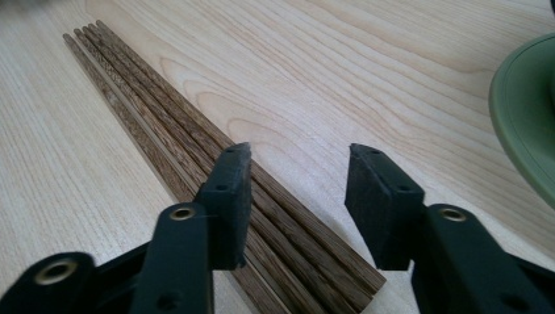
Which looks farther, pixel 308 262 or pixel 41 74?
pixel 41 74

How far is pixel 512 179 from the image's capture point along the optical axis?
12.5cm

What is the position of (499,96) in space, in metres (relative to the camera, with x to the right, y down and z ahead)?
(0.115, -0.031, 0.147)

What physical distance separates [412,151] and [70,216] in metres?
0.161

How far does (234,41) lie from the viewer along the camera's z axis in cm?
19.3

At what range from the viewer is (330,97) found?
0.159m

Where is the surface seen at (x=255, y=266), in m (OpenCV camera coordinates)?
(-0.008, 0.042, 0.109)

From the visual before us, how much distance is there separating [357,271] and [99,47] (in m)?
0.211

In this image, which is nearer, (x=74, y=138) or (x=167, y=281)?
(x=167, y=281)

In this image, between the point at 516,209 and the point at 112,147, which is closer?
the point at 516,209

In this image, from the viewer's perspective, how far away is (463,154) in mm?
134

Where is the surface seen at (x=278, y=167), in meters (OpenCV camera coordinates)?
(0.000, 0.005, 0.136)

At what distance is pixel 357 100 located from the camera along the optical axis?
6.16 inches

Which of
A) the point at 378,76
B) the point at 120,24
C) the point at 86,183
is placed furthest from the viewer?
the point at 120,24

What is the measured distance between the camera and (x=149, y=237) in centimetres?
12.1

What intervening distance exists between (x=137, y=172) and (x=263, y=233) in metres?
0.071

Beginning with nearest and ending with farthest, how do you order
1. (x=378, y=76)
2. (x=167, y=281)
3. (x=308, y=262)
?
(x=167, y=281) < (x=308, y=262) < (x=378, y=76)

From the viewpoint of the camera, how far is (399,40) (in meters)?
0.183

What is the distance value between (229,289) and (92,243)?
6.4 cm

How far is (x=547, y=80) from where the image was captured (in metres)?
0.150

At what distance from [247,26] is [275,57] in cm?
4.0

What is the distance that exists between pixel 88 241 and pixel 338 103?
136 mm

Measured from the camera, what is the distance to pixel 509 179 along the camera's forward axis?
12.5 cm
